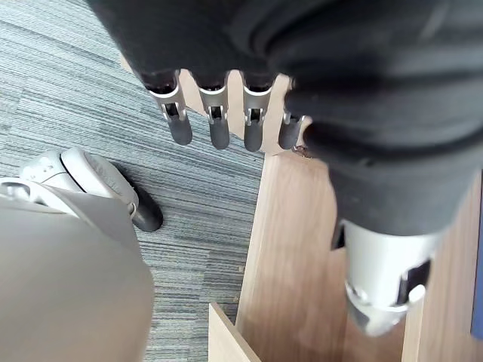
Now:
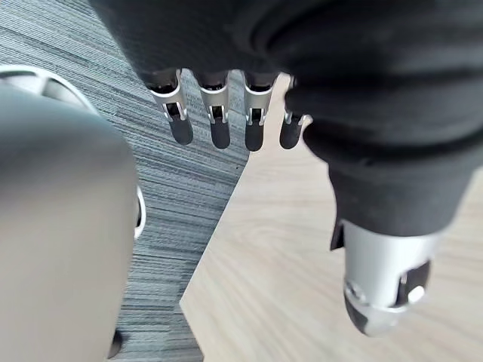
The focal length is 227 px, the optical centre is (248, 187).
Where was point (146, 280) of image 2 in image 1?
[173, 268]
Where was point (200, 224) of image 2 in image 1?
[221, 215]
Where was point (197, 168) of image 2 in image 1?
[217, 161]
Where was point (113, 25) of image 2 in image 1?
on the gripper
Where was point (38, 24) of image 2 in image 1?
[69, 32]
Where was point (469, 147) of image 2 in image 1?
on the gripper
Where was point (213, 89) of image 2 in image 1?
on the gripper
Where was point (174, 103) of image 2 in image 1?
on the gripper
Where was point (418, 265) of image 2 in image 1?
on the gripper
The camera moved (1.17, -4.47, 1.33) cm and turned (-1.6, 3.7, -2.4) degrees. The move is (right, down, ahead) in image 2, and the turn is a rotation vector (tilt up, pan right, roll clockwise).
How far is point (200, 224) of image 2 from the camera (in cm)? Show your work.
Match in image 1: (221, 215)
Lens distortion: small
With the camera's turn undone = (221, 215) rotated by (1.6, -3.7, 2.4) degrees = (205, 207)
Parallax in y = 207 − 224 = -17 px
Pixels from centre = 207 − 187 = 20 px
Depth = (focal length × move down − pixels from centre × move ahead) / parallax = (227 × (-4.47) − 20 × 1.33) / (-17) = (-1014.69 − 26.6) / (-17) = -1041.29 / (-17) = 61.3 cm
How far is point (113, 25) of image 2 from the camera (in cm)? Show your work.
Match in image 1: it moves with the camera, so can't triangulate
Depth by eye ≈ 5.5 cm
